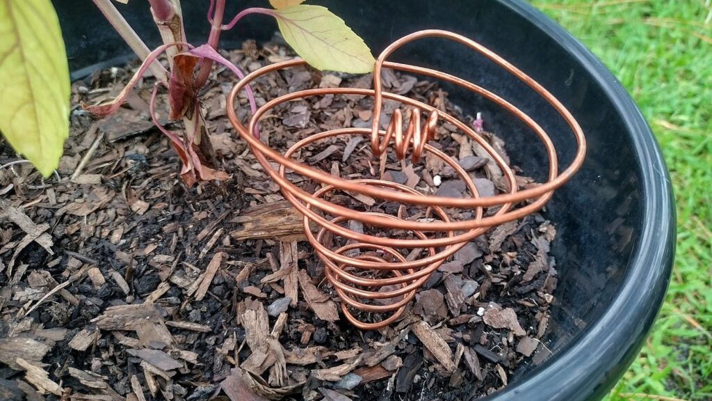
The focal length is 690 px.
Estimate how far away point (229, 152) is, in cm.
30.5
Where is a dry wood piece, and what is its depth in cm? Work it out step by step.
Position in the image: (270, 223)
Opposite edges: (233, 222), (302, 221)
Span in the image = sqrt((302 - 233)**2 + (222 - 221)**2) = 69 px
True span ~ 2.8 cm
Depth = focal length * true span / span in the image = 690 * 2.8 / 69 = 28.0 cm
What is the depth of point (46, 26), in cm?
17.2
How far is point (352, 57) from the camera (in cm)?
21.5
